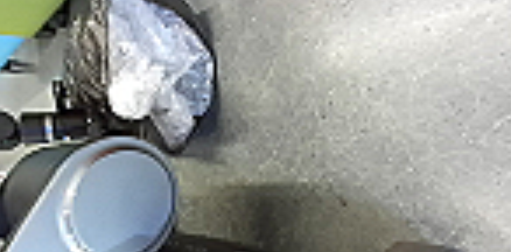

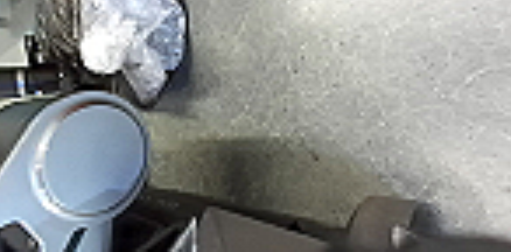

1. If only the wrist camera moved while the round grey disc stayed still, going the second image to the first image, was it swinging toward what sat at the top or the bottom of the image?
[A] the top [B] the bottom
[A]
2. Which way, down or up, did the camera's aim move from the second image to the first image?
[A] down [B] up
[B]
